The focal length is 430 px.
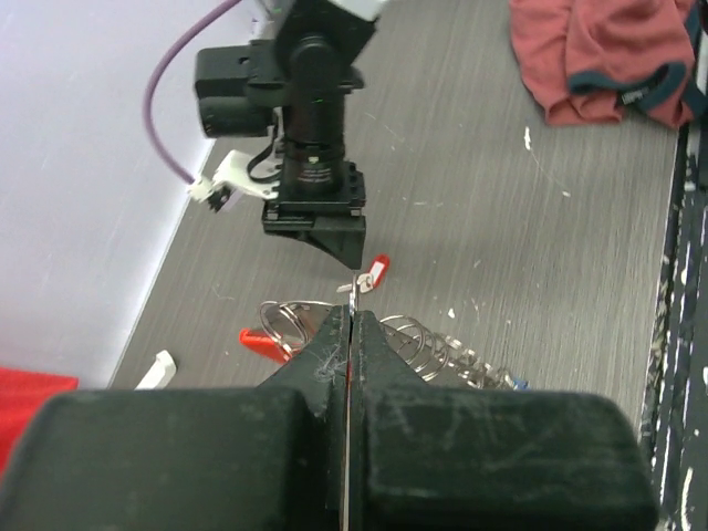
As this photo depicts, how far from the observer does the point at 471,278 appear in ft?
1.618

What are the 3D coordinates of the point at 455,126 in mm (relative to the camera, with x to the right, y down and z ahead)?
(135, -188, 578)

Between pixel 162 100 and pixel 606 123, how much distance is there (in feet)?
2.186

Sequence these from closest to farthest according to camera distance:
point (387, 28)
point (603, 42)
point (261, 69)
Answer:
point (261, 69), point (603, 42), point (387, 28)

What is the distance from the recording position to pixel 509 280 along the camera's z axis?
1.553ft

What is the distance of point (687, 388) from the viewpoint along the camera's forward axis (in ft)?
1.222

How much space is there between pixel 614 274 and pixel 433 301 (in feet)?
0.614

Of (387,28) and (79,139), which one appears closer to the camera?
(79,139)

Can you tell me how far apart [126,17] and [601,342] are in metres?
0.782

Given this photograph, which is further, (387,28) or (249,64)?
(387,28)

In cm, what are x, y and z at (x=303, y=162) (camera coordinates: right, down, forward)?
(-4.4, -9.2, 37.7)

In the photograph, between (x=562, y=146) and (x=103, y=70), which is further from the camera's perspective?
(x=103, y=70)

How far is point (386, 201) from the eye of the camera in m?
0.582

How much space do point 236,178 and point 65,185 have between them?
1.236 feet

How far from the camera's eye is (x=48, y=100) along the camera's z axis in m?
0.585

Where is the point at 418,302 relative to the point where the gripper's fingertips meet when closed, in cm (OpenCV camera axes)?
(7.8, 2.4, 36.1)

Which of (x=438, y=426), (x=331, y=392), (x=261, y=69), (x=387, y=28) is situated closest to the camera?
(x=438, y=426)

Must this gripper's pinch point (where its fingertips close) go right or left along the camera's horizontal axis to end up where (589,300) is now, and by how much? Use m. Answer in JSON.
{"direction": "right", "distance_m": 0.238}

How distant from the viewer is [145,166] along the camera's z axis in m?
0.715

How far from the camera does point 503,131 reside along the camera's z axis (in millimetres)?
543

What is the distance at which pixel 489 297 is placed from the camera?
47.7cm

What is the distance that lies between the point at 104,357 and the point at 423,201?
0.564m

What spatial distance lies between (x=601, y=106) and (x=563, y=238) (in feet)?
0.537

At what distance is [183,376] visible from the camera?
62.9 cm

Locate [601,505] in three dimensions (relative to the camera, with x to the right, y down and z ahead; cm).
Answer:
(1.7, 1.7, 3.0)

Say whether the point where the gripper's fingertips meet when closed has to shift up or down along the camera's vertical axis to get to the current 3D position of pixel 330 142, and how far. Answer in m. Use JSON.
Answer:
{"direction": "up", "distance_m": 0.123}

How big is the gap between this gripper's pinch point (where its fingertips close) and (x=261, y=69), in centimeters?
24.8
